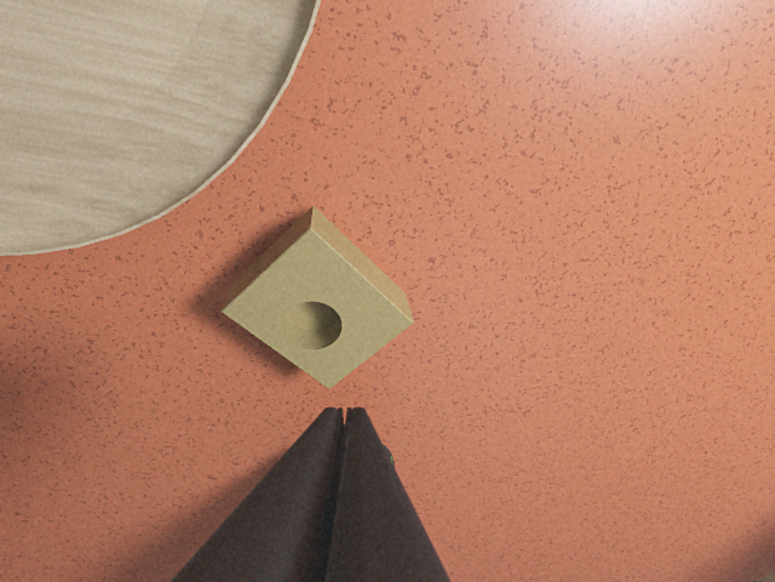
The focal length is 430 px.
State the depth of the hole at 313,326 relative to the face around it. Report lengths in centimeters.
1.4
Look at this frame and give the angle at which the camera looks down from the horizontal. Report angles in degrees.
60
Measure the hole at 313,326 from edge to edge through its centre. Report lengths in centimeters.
2.5
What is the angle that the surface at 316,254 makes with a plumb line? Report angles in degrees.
90
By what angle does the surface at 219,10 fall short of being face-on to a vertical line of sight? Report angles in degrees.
12
